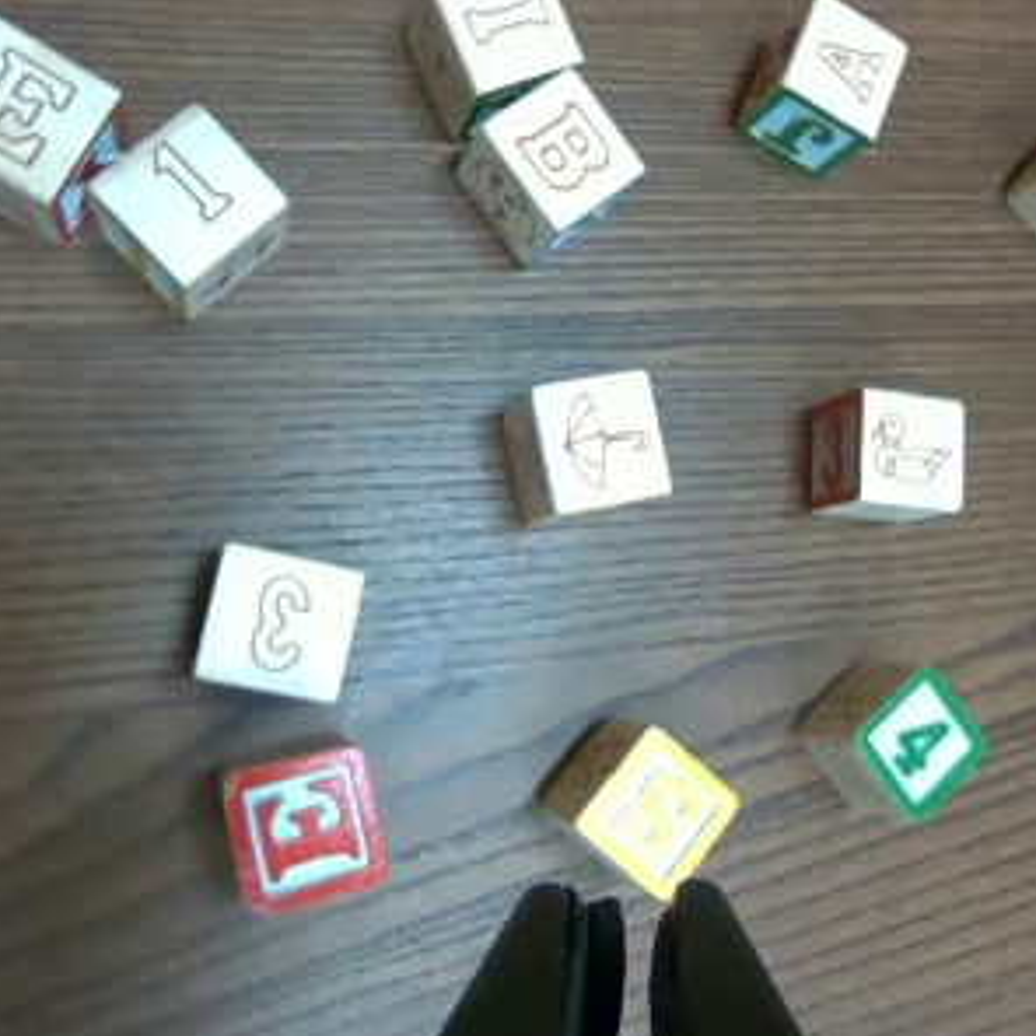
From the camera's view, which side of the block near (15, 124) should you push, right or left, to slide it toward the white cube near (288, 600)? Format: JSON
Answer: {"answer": "left"}
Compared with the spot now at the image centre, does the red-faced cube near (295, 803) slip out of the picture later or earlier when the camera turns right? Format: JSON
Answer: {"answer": "earlier"}
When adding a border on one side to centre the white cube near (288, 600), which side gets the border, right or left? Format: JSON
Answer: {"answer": "left"}
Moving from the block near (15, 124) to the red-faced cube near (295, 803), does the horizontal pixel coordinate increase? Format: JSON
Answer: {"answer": "yes"}
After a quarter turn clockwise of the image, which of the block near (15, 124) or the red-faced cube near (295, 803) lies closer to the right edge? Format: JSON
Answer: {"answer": "the block"}
